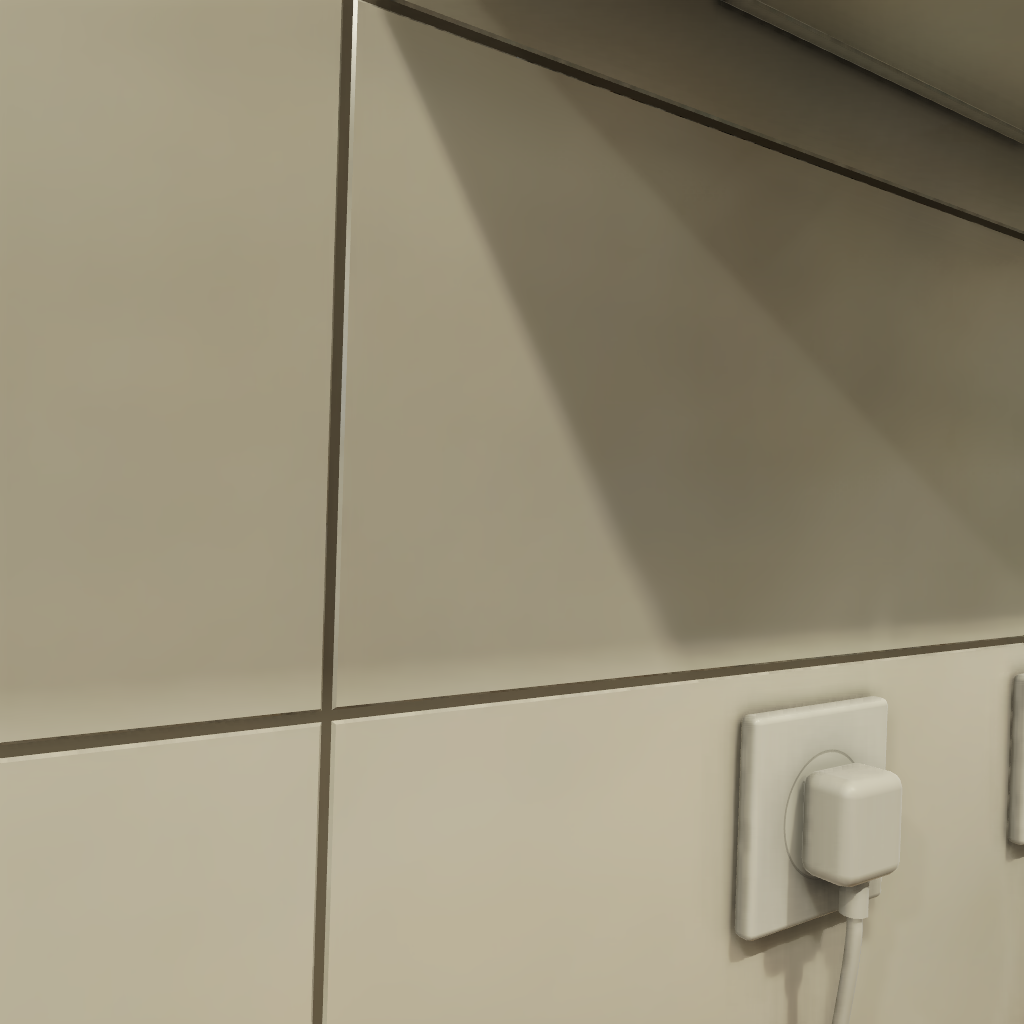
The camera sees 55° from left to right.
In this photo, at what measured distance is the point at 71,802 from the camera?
0.231 m

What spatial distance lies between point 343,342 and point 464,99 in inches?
3.33

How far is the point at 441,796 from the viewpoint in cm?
29.1

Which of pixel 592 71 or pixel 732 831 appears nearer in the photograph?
pixel 592 71

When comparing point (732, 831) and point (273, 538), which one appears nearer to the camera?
point (273, 538)

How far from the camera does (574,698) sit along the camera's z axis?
0.320 meters

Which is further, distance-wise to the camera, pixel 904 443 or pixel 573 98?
pixel 904 443

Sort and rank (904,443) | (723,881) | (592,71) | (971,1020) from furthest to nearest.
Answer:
(971,1020), (904,443), (723,881), (592,71)

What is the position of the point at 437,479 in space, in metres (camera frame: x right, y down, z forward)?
(-0.022, -0.010, 0.287)

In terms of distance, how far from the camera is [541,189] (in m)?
0.307

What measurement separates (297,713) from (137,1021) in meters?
0.083

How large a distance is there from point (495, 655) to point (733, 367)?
14.4cm

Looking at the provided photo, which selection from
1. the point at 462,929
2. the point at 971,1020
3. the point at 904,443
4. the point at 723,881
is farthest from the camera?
the point at 971,1020

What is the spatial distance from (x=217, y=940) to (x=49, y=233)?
0.590 ft

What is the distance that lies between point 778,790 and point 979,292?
25.6 cm

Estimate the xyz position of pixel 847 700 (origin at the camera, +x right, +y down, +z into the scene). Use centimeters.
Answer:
(13.8, 7.7, 40.0)

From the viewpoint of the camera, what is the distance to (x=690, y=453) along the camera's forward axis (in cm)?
34.8

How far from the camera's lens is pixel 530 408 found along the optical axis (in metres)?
0.306

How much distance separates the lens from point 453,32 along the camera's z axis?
28.8 centimetres

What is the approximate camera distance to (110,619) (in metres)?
0.235

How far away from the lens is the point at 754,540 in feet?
1.212

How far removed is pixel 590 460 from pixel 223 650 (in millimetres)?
133

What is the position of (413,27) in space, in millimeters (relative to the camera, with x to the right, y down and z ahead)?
(-28, -139, 279)
